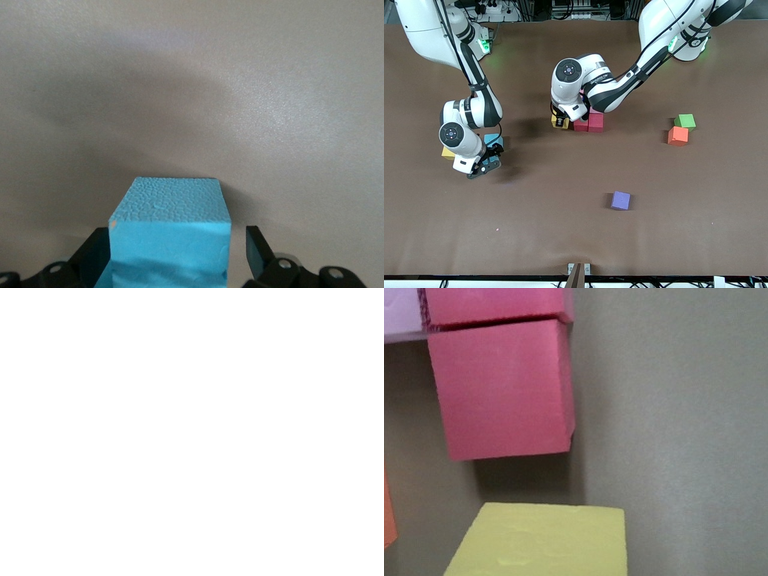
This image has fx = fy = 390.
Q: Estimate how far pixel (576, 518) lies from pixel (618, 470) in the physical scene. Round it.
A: 9 cm
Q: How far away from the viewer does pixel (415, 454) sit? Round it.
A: 25 cm
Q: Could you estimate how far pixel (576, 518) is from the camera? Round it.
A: 16 cm
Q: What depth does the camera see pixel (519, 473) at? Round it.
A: 25 cm
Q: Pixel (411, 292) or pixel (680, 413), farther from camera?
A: pixel (680, 413)
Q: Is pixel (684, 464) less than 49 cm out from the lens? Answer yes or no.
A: yes
